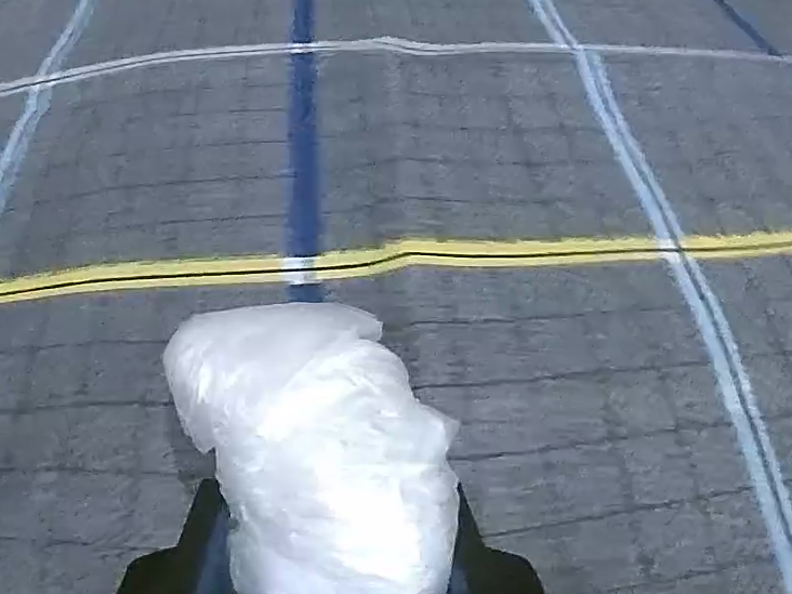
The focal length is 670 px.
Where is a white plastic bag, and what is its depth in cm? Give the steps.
Location: (335, 480)
Endpoints: (232, 514), (445, 451)
Size in the image = √((445 - 232)² + (514 - 451)²) = 222 px
Real size ≈ 3.5 cm
Depth = focal length · real size / size in the image = 670 · 3.5 / 222 = 10.6 cm
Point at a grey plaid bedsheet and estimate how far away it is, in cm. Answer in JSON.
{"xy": [756, 343], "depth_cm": 14.5}
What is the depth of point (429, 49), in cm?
22.9
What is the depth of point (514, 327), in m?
0.154
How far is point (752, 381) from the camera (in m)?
0.138
